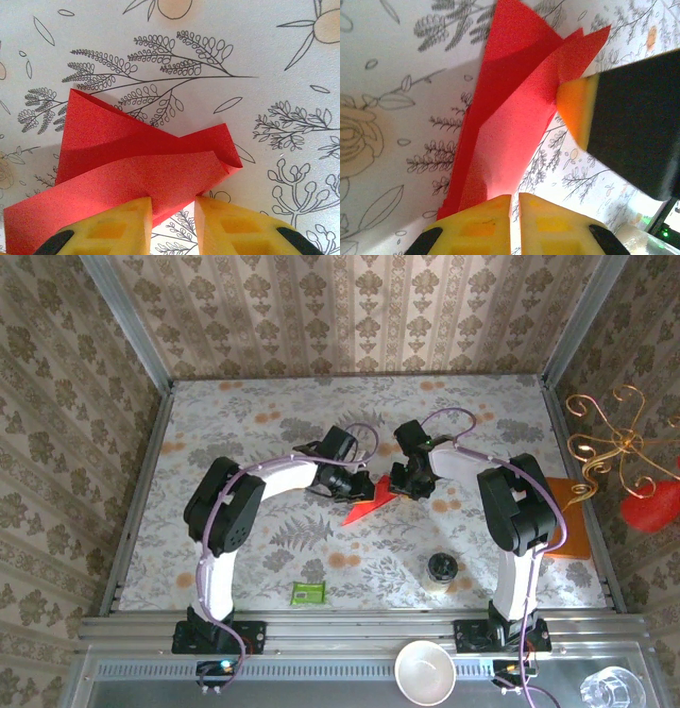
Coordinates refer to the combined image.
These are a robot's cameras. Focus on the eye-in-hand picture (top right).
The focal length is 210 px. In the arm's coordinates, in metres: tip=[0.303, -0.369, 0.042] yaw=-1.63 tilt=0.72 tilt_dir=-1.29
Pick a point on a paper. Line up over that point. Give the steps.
Paper: pixel (515, 106)
Going straight down, the gripper lands at: (488, 185)
Error right in the image ≈ 0.016 m
Error up in the image ≈ 0.041 m
Image right, in the arm's axes = (cos(yaw), sin(yaw)) = (cos(-1.63), sin(-1.63)) = (-0.059, -0.998)
Image up, in the arm's axes = (-sin(yaw), cos(yaw)) = (0.998, -0.059)
Move = error right × image right + error up × image up = 0.016 × (-0.059, -0.998) + 0.041 × (0.998, -0.059) = (0.040, -0.018) m
Goal = tip + move = (0.303, -0.369) + (0.040, -0.018) = (0.343, -0.387) m
Distance to move = √(0.040² + (-0.018)²) = 0.044 m
Lined up to begin with (within 0.02 m)? 0.044 ≥ 0.02, so no
